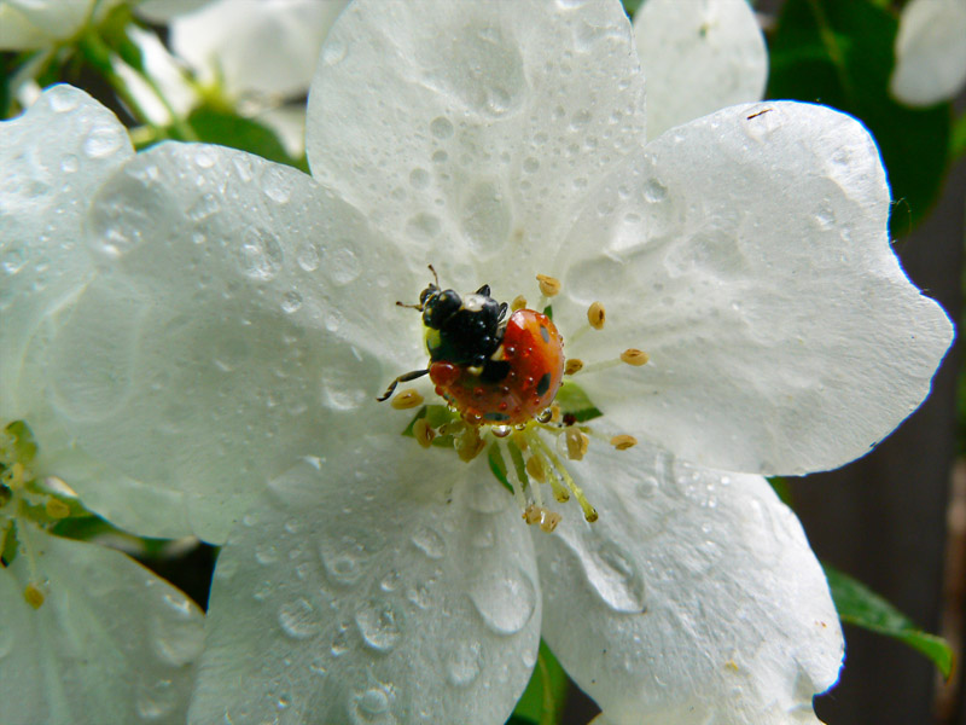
Give the depth of the green leaf at (884, 619) relative to the camera. 7.0 cm.
How far off is the ladybug at (487, 355) from the flower petal at (754, 294)? 1.1 cm.
The ladybug is how far from the camera? 5.2 cm.
If I drew a straight line from pixel (472, 599) to the green leaf at (884, 619), how long would it be? 2.8 cm.
